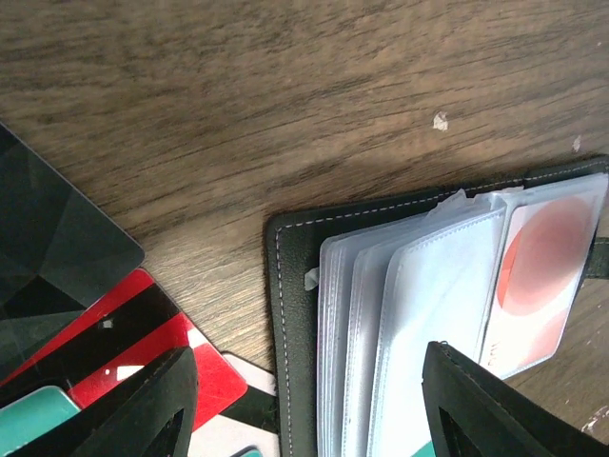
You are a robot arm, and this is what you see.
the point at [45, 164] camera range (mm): 72
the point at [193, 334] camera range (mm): 100
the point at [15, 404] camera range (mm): 84
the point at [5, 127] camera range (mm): 68
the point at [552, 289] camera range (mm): 160
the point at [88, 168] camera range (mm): 76
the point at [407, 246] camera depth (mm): 95
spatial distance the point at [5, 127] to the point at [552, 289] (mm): 191
